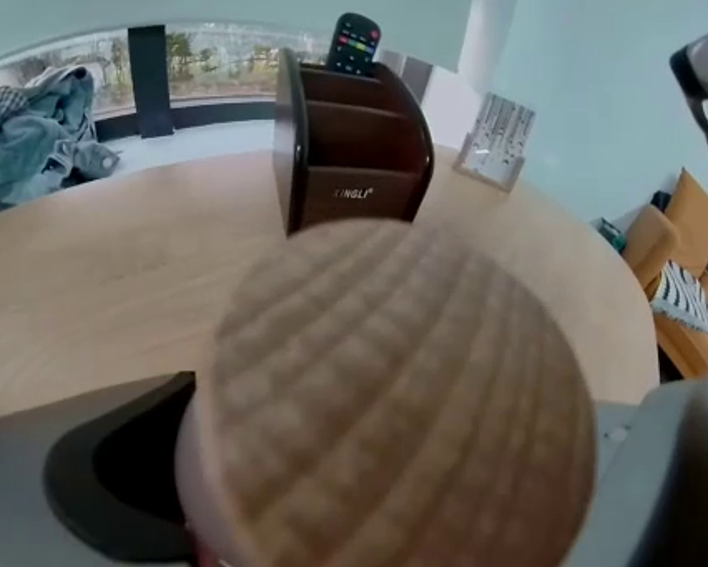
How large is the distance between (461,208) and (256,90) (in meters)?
0.69

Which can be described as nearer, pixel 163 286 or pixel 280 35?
pixel 163 286

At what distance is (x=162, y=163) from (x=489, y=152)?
1.841 ft

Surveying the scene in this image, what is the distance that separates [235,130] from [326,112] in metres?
0.48

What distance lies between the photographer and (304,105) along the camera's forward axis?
0.14 metres

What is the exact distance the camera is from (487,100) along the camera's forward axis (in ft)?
1.05

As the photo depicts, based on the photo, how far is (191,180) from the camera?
0.20 m

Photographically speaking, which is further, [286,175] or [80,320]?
[286,175]

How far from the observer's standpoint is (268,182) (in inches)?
8.72

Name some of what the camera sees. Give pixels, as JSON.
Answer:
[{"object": "round ribbed wooden lid", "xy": [399, 423]}]

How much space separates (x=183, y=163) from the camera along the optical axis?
21.2cm

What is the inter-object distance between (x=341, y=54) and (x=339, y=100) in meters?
0.06

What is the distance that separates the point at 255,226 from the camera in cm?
17.6

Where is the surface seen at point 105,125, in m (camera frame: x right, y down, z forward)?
(-0.518, -0.328, 0.305)

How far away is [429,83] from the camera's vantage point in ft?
2.62

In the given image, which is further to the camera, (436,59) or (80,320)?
(436,59)

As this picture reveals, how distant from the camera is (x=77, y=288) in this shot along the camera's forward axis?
10.0cm

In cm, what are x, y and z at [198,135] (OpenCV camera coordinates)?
(-33.6, -32.6, 42.5)
